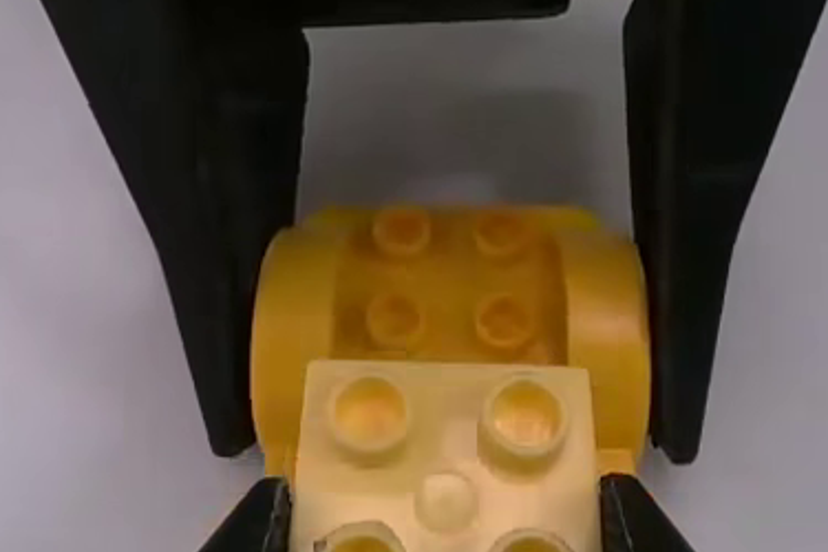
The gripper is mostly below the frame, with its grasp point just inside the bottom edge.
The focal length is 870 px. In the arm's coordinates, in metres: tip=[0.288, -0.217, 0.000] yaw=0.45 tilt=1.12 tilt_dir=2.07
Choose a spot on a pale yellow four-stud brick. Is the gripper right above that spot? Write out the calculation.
Pale yellow four-stud brick: pixel (444, 504)
Going straight down, the gripper lands at: (429, 531)
Gap right in the picture ≈ 0.003 m
Gap up in the picture ≈ 0.001 m
Picture right, in the arm's axes = (cos(yaw), sin(yaw)) = (cos(0.45), sin(0.45)) = (0.900, 0.435)
Picture up, in the arm's axes = (-sin(yaw), cos(yaw)) = (-0.435, 0.900)
Move = gap right × picture right + gap up × picture up = 0.003 × (0.900, 0.435) + 0.001 × (-0.435, 0.900) = (0.002, 0.002) m
New position = tip + move = (0.288, -0.217) + (0.002, 0.002) = (0.290, -0.215) m
Length of the move = √(0.002² + 0.002²) = 0.003 m
Lined up (within 0.02 m)? 0.003 < 0.02, so yes
